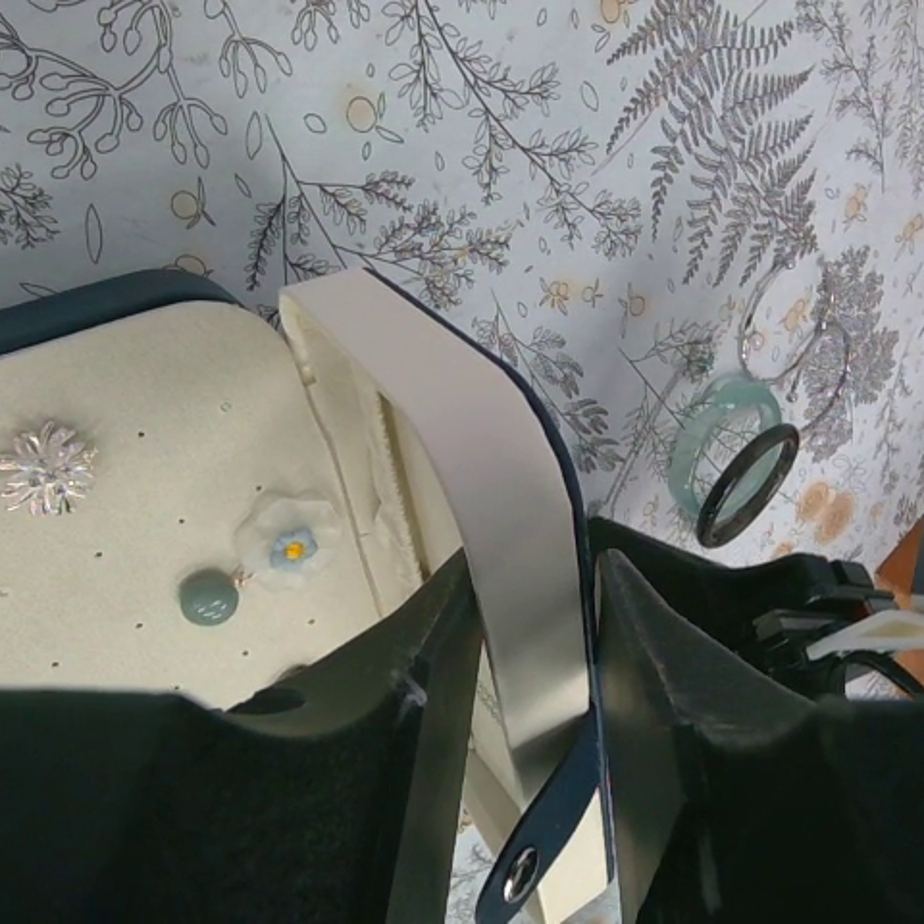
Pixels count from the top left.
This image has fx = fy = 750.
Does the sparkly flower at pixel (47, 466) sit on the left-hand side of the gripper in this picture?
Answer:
yes
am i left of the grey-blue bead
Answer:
no
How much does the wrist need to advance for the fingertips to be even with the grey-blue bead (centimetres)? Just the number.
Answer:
2.2
